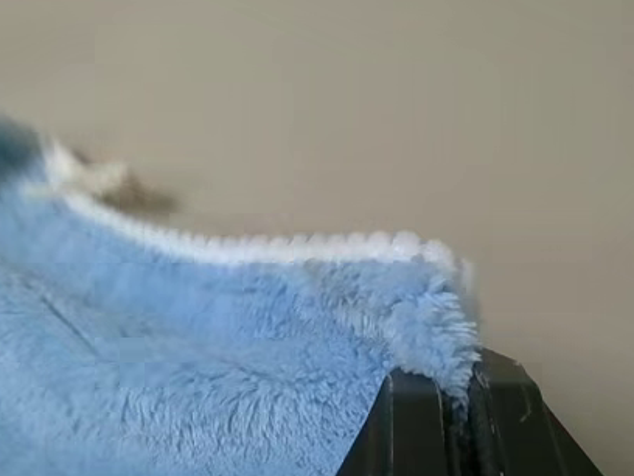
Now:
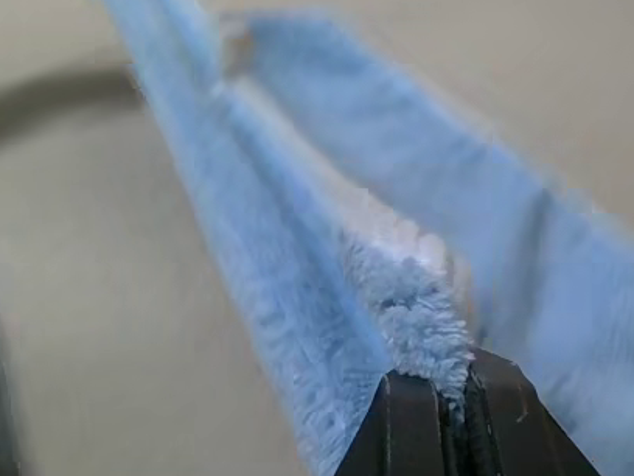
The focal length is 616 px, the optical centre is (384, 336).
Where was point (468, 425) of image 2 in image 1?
on the gripper
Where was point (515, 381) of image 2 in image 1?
on the gripper
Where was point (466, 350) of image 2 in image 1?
moved
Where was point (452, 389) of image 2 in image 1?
moved
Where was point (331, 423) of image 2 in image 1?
moved
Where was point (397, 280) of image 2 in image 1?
moved
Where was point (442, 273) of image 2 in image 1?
moved
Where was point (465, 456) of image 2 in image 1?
on the gripper
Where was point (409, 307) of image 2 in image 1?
moved
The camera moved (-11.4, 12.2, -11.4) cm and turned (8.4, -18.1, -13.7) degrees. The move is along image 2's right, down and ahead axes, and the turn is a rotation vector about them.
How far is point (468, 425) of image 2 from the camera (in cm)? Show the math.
Same point in image 1: it moves with the camera, so can't triangulate
Depth ≈ 7.6 cm
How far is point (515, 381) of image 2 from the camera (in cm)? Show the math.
Same point in image 1: it moves with the camera, so can't triangulate
Depth ≈ 7.9 cm
